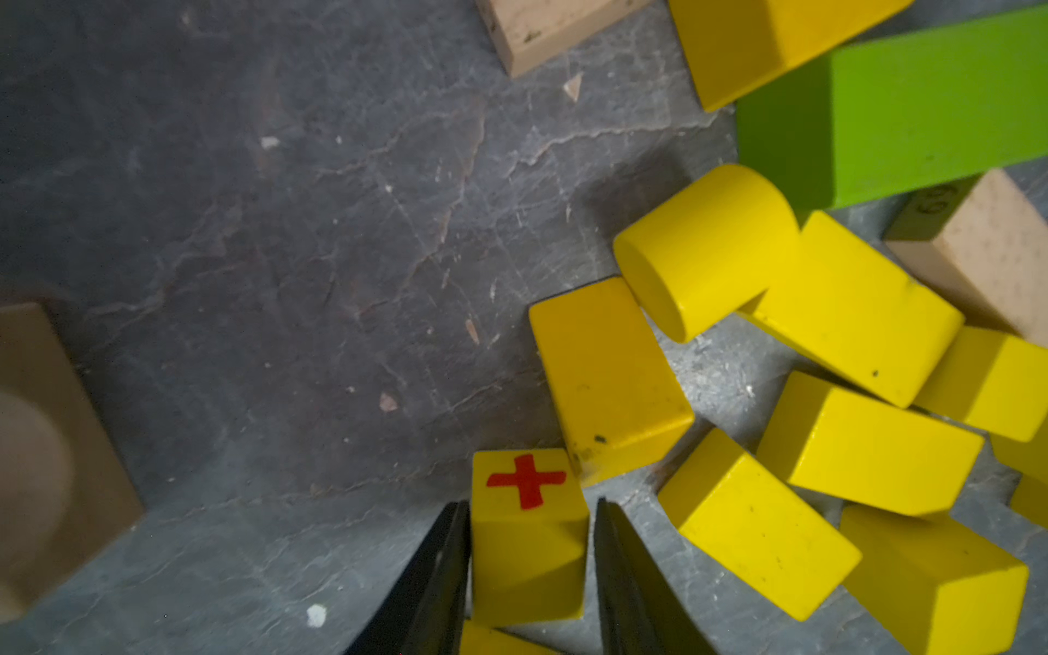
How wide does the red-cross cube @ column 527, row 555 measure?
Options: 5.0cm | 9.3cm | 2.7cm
2.7cm
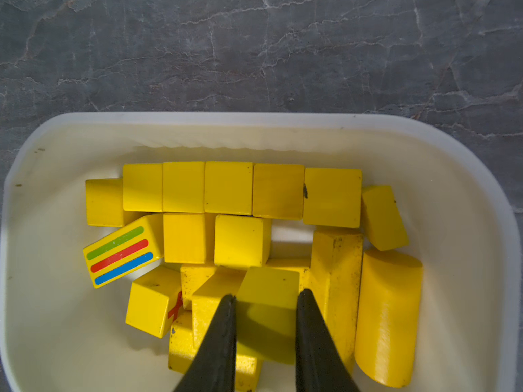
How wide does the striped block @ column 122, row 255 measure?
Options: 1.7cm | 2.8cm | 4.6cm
2.8cm
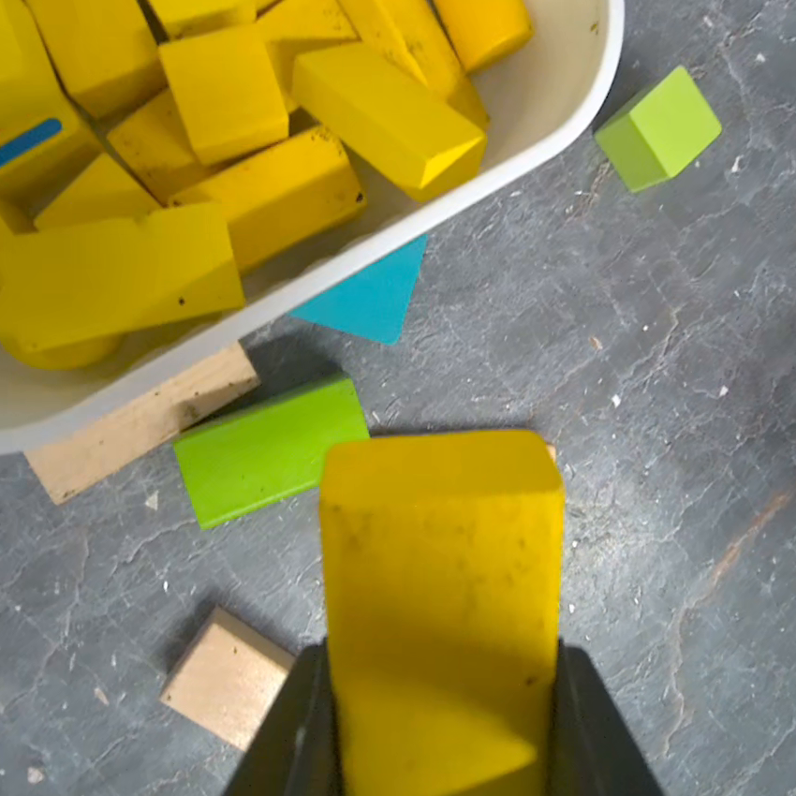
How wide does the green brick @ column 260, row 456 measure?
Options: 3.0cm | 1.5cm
3.0cm
